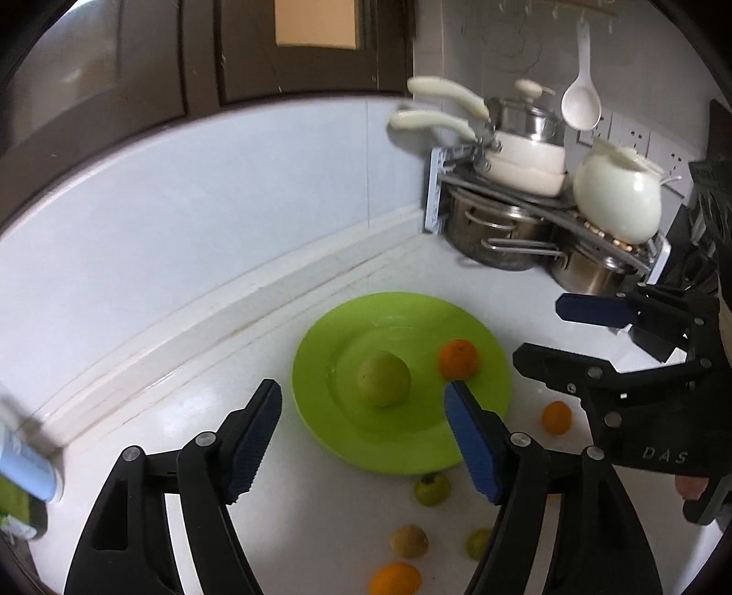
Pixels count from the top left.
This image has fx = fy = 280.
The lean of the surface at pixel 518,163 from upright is 16°.
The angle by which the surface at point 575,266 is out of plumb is 4°.
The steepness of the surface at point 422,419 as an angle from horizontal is 3°.
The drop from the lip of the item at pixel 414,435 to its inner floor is 15 mm.
